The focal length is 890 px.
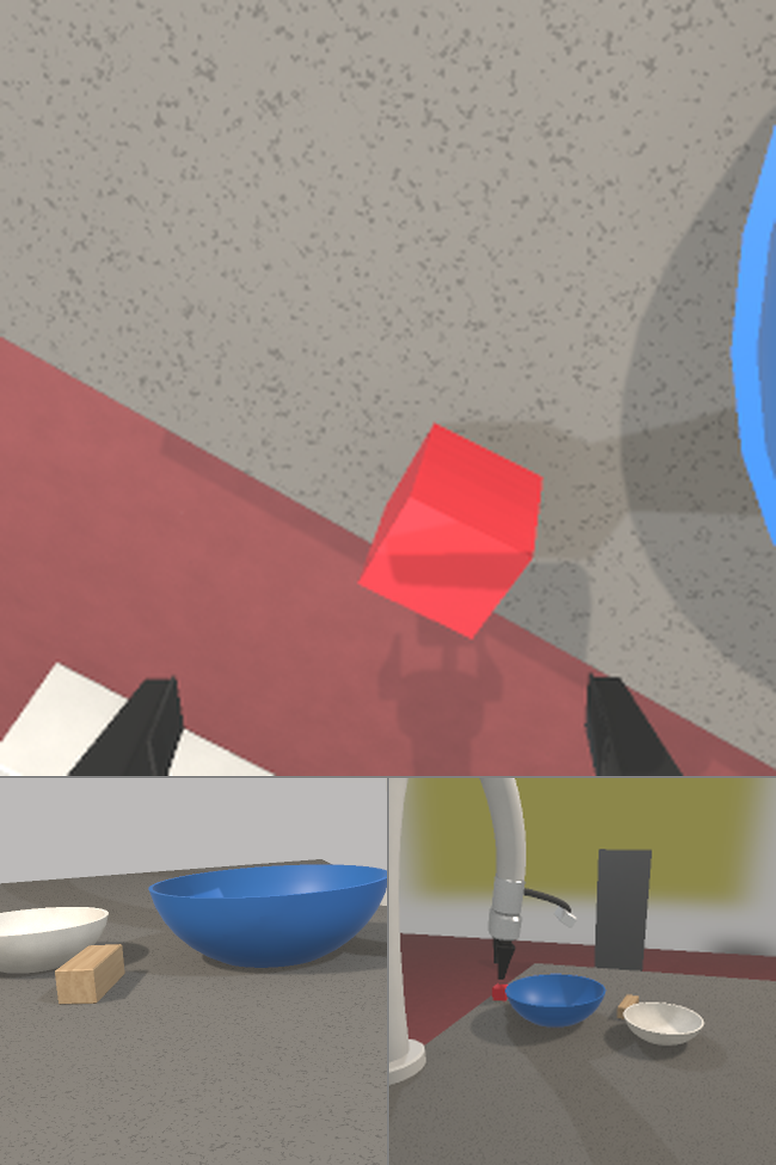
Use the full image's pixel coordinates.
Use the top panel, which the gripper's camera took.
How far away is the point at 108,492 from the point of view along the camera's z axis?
1.29 m

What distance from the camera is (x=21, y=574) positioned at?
1.43m

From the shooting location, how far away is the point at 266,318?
0.629 ft

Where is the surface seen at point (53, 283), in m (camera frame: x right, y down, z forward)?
(-0.074, -0.023, 0.199)

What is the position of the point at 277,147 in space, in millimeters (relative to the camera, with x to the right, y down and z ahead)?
(-21, -46, 172)

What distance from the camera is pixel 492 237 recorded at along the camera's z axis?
17.1 centimetres

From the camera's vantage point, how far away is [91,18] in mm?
167

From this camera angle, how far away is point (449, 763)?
4.723 ft

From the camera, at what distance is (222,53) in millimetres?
165

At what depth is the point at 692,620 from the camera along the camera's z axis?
0.683 ft

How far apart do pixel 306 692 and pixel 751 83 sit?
1.40 metres
